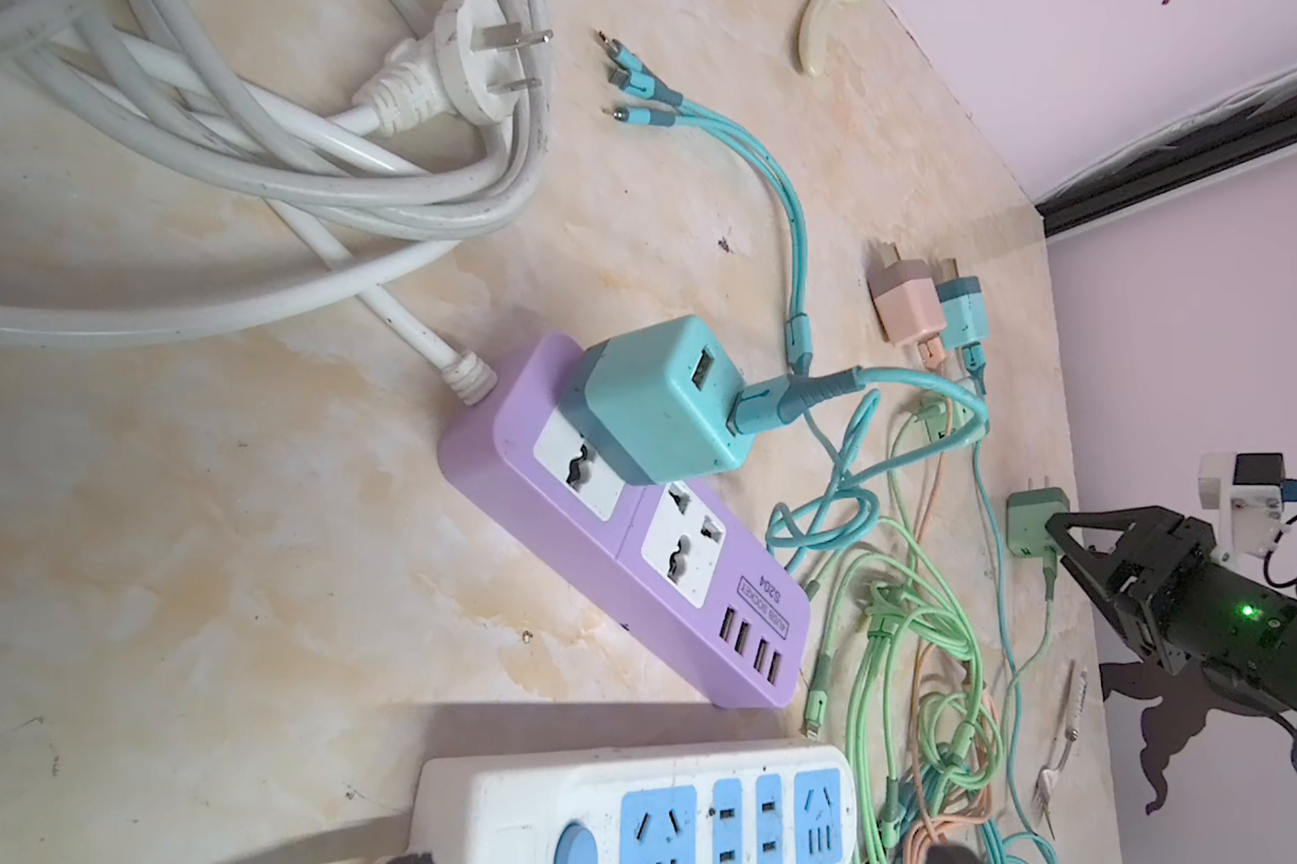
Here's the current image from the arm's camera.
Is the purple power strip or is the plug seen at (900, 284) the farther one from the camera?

the plug

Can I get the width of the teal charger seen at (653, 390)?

2.0 inches

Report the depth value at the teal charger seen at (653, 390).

7.6 inches

